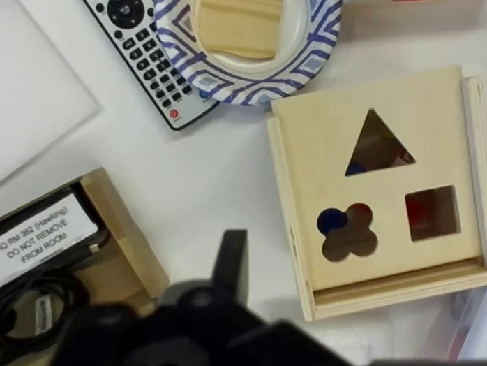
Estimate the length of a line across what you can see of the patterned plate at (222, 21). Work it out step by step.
Real size ≈ 14.6 cm
Endpoints: (156, 21), (340, 21)
Apparent size = 340 − 156 = 184 px
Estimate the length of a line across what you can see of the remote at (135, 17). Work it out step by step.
Real size ≈ 4.6 cm
Endpoints: (108, 36), (154, 4)
Apparent size = √((154 − 108)² + (36 − 4)²) = 56 px
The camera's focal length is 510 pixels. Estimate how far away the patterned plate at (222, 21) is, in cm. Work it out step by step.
Depth = focal length × real size / apparent size = 510 × 14.6 / 184 = 40.5 cm
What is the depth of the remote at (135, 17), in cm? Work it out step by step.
Depth = focal length × real size / apparent size = 510 × 4.6 / 56 = 41.9 cm
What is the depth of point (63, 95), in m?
0.444
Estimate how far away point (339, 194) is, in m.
0.334
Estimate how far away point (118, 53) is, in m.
0.441
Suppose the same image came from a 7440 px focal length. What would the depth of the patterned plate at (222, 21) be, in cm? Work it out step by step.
Depth = focal length × real size / apparent size = 7440 × 14.6 / 184 = 590.3 cm
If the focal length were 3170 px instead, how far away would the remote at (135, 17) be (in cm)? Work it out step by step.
Depth = focal length × real size / apparent size = 3170 × 4.6 / 56 = 260.4 cm
